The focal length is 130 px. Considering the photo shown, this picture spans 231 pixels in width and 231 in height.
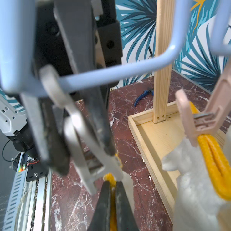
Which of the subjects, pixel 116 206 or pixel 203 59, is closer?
pixel 116 206

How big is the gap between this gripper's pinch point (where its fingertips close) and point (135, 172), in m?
0.33

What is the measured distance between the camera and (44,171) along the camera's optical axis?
0.44 metres

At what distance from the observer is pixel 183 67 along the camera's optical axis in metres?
0.74

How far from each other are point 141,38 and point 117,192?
0.75 metres

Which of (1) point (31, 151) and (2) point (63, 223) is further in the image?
(1) point (31, 151)

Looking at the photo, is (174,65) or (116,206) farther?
(174,65)

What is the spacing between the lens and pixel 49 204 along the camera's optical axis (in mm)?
379

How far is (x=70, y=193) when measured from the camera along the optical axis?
1.285 ft

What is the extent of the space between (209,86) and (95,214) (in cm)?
73.6

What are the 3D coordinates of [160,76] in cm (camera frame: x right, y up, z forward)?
(13.1, 10.7, 38.5)

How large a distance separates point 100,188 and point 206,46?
26.88 inches

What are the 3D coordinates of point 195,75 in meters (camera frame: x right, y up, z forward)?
(0.409, 0.192, 0.680)

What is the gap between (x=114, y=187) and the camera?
0.09 metres

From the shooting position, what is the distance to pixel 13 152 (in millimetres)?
523

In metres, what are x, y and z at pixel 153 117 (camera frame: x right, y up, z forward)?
(0.144, -0.007, 0.499)

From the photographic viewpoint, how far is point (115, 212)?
75mm

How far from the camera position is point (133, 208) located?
0.10m

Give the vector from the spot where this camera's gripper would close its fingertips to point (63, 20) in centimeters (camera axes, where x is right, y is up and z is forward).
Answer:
(-2.4, 9.5, -3.1)

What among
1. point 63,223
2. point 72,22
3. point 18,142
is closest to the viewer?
point 72,22

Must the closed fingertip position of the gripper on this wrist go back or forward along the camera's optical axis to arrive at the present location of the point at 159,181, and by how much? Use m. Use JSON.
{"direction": "forward", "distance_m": 0.233}

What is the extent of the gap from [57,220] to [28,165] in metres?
0.22

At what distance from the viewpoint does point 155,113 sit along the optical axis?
18.85 inches

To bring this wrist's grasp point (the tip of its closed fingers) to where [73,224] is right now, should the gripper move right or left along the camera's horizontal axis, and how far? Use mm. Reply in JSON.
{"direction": "left", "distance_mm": 107}

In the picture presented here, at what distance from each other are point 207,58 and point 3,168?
3.082 feet

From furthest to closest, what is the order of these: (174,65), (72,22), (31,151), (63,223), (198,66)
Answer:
(174,65)
(198,66)
(31,151)
(63,223)
(72,22)

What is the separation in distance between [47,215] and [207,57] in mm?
816
